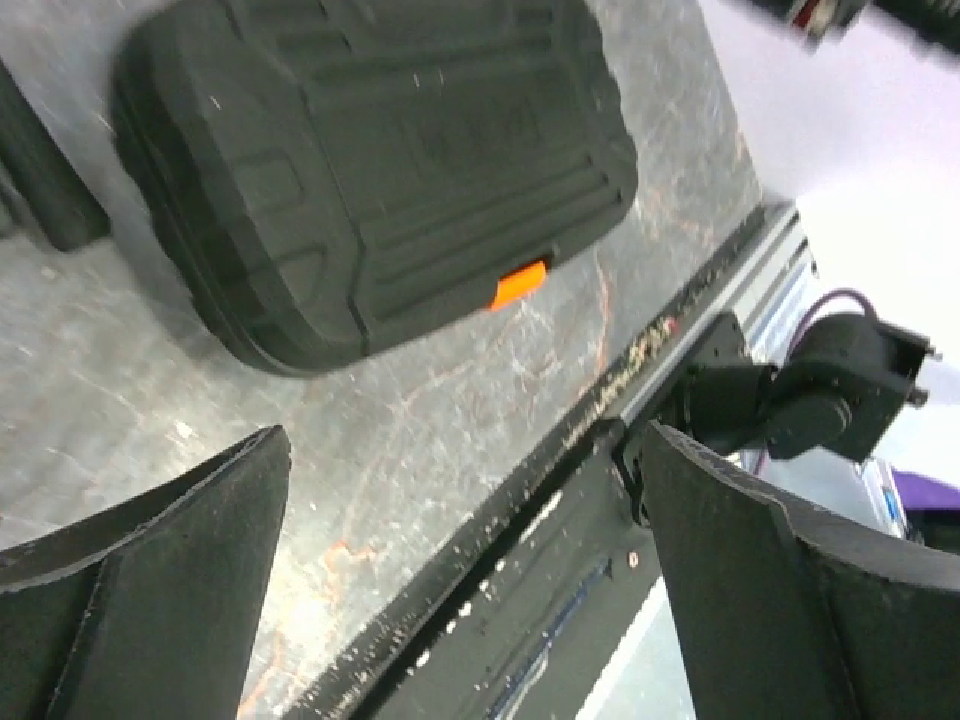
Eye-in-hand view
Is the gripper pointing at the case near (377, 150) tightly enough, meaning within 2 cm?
nope

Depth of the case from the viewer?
approx. 24.6 cm

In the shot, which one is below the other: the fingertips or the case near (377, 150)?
the fingertips

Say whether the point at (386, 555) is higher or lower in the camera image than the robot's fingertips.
lower

